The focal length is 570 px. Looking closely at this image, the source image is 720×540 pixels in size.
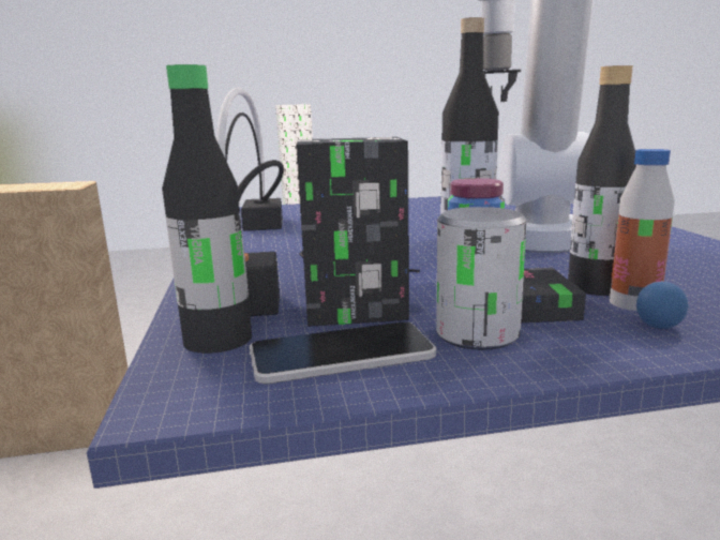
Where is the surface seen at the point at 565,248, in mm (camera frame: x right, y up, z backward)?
(280, 30, -768)

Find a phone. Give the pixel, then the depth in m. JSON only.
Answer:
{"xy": [339, 351], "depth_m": 0.464}

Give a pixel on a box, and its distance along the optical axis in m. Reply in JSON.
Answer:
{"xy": [355, 229], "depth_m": 0.519}

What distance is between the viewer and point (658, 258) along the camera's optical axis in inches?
21.08

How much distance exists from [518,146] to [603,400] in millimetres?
435

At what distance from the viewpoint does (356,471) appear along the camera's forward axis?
1853 millimetres

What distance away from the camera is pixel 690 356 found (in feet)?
1.476

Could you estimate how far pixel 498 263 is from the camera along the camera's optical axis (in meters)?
0.451

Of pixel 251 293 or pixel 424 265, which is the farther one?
pixel 424 265

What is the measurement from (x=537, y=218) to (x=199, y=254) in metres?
0.498

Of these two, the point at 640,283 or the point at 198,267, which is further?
the point at 640,283

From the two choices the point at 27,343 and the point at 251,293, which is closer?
the point at 251,293

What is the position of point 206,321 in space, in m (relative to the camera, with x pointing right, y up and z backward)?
(-0.128, -0.044, -0.482)

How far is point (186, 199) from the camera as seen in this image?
0.454 m

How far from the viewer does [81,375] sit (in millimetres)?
1982

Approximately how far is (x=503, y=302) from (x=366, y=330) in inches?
4.81

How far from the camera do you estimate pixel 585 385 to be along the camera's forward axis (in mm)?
410

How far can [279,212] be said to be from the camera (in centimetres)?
96.3

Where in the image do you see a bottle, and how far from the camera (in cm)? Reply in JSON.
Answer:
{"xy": [204, 223], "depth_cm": 46.0}

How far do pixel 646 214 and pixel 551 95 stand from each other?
0.881ft
